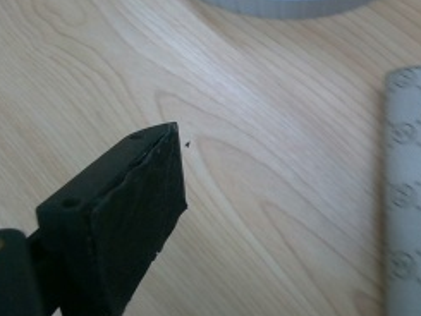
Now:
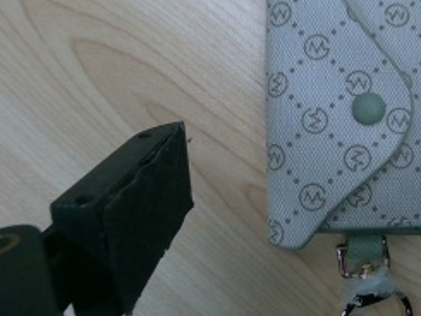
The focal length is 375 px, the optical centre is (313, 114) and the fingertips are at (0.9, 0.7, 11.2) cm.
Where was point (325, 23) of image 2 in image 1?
out of view
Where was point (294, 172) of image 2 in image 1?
out of view
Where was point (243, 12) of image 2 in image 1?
[352, 126]
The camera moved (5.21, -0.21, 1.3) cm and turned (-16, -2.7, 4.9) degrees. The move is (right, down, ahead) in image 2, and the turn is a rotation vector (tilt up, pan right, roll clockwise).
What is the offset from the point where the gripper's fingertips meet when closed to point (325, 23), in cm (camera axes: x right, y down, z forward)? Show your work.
In image 1: out of view, so can't triangulate
Estimated depth ~ 12.2 cm
Right of the camera = (x - centre x) * depth / focal length = (325 - 313) * 12.2 / 375 = 0.4 cm
Down from the camera = (y - centre y) * depth / focal length = (23 - 114) * 12.2 / 375 = -3.0 cm
From the fingertips = (right, down, depth) - fingertips = (0.4, -3.0, 12.2) - (0.9, 0.7, 11.2) = (-0.5, -3.7, 1.0) cm
Between the fingers? no
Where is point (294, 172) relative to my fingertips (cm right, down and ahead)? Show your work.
In image 1: out of view, so can't triangulate
Estimated depth ~ 11.8 cm
Right of the camera = (x - centre x) * depth / focal length = (294 - 313) * 11.8 / 375 = -0.6 cm
Down from the camera = (y - centre y) * depth / focal length = (172 - 114) * 11.8 / 375 = 1.8 cm
From the fingertips = (right, down, depth) - fingertips = (-0.6, 1.8, 11.8) - (0.9, 0.7, 11.2) = (-1.5, 1.1, 0.6) cm
Between the fingers? maybe
